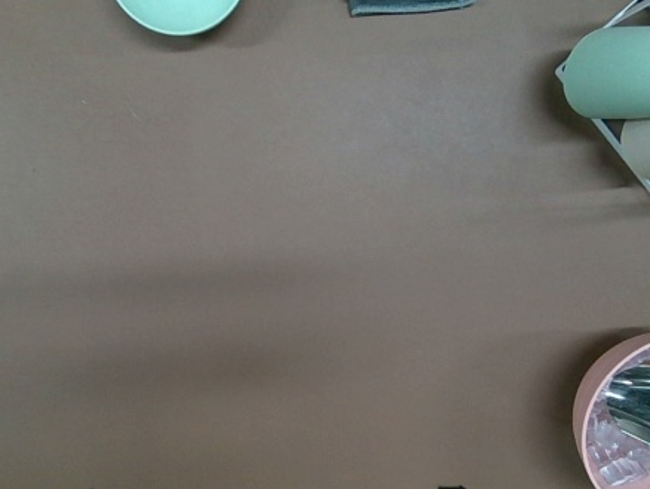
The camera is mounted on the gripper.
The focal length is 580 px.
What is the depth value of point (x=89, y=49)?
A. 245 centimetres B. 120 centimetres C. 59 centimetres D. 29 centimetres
C.

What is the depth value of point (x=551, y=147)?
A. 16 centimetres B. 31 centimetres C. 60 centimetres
C.

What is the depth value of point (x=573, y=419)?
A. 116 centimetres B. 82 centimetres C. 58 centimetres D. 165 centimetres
C.

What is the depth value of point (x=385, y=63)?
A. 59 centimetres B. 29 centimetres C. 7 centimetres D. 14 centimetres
A.

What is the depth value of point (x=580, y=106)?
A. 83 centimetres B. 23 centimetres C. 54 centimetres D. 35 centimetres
C.

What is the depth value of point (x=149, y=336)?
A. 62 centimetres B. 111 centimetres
A.

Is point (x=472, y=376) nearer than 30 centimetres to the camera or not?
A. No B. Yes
A.

